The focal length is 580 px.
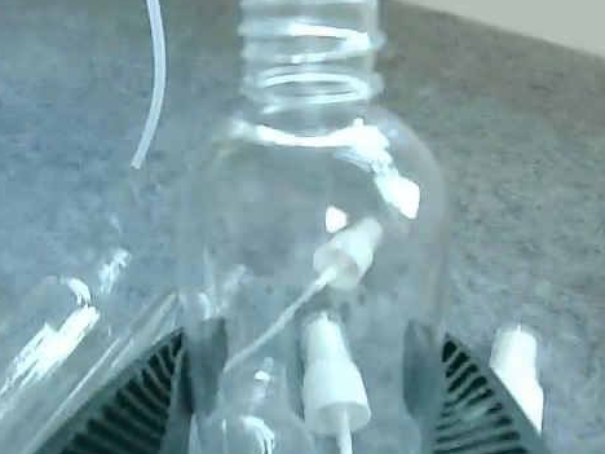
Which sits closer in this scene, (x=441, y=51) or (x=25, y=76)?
(x=25, y=76)

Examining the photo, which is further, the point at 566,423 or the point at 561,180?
the point at 561,180

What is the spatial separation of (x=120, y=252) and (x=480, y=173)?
188mm

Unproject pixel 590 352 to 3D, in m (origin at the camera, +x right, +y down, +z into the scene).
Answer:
(0.114, 0.050, 0.236)

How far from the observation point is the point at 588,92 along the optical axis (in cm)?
37.4

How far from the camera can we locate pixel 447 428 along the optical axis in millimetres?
96

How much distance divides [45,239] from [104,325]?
0.060 metres

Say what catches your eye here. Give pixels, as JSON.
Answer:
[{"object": "slippery-looking bottle", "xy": [314, 159]}]

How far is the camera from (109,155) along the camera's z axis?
31.2cm

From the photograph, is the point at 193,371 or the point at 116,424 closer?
the point at 116,424

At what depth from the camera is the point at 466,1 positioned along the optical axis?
436 millimetres

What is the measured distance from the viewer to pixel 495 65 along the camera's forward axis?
394 mm

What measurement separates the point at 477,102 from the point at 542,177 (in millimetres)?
73

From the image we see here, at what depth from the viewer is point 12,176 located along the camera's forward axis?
0.297 metres

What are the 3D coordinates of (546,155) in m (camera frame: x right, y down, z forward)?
(0.135, -0.039, 0.326)

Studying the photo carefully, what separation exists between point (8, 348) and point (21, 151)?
0.129 metres

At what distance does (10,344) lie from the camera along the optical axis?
227mm

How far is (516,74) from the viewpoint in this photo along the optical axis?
38.6 centimetres
